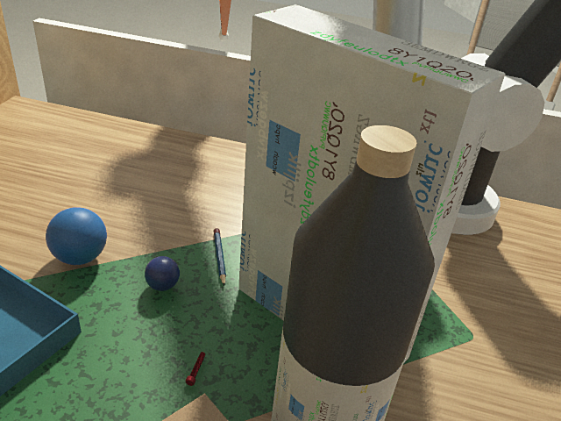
The pencil located at (220,255) and the bottle located at (354,289) are 0.377 m apart.
Going straight from the ball located at (76,236) to the spot at (467,181) covers 0.412 m.
The pencil located at (220,255) has a depth from the camera of 0.663 m.
The estimated depth of the ball located at (76,236) from the camera is 0.600 m.
The direct distance between the spot at (376,367) and the spot at (286,408) works out to 0.091 m.
Relative to the camera, the bottle located at (354,289) sits at a depth of 0.304 m.
The front-to-back separation from the spot at (376,367) back to the spot at (467,181) is 0.094 m.
The depth of the spot at (190,406) is 0.396 m.
